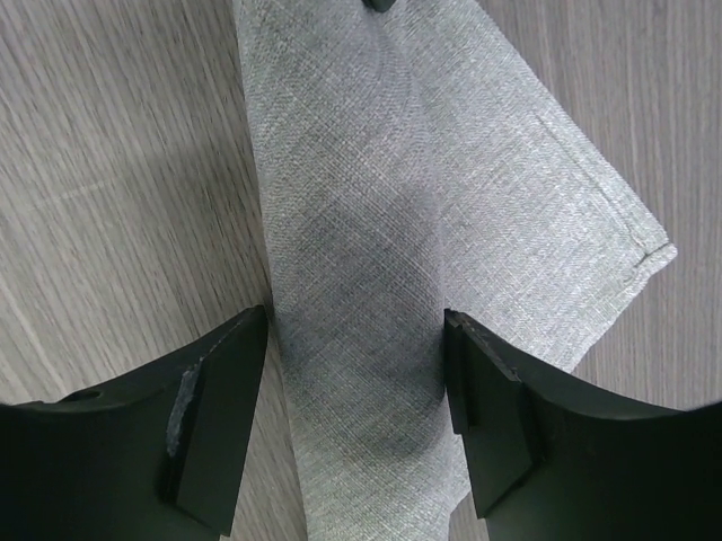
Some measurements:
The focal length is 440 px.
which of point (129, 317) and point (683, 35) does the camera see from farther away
point (683, 35)
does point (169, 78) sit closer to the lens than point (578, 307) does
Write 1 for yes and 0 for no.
1
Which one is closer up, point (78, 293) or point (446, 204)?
point (78, 293)
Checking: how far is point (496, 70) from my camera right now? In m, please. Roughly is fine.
0.15 m
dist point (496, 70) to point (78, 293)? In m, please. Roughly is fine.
0.16 m
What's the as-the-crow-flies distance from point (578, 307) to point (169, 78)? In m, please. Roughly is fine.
0.18 m
